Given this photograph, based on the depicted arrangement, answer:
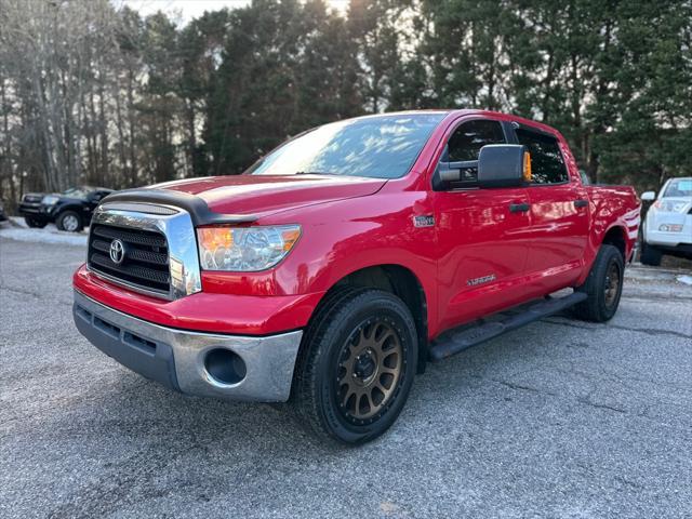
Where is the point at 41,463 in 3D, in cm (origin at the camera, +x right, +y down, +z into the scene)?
(-146, 97, 241)

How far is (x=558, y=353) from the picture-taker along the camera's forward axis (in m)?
4.15

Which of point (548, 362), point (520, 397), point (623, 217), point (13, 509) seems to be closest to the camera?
point (13, 509)

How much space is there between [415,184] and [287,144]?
65.5 inches

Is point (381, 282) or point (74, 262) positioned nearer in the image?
point (381, 282)

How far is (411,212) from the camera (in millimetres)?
2762

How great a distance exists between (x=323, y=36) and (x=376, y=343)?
3021 cm

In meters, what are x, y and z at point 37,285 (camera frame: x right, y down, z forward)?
(-4.13, 0.35, 6.75)

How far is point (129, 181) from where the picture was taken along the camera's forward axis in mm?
40906

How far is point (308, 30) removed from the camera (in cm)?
3095

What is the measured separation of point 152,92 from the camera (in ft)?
106

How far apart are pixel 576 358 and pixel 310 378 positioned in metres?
2.64

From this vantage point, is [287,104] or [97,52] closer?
[97,52]

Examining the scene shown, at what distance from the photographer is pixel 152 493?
219 cm

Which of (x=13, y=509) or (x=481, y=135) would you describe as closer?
(x=13, y=509)

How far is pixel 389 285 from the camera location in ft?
9.68

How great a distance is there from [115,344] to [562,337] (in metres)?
3.75

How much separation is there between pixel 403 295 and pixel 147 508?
166 centimetres

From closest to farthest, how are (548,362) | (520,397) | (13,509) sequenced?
(13,509) → (520,397) → (548,362)

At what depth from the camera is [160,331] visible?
2262mm

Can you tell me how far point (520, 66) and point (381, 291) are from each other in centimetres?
2095

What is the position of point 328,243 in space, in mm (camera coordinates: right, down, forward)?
(-83, -73, 2357)

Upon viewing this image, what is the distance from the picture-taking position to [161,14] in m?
26.4
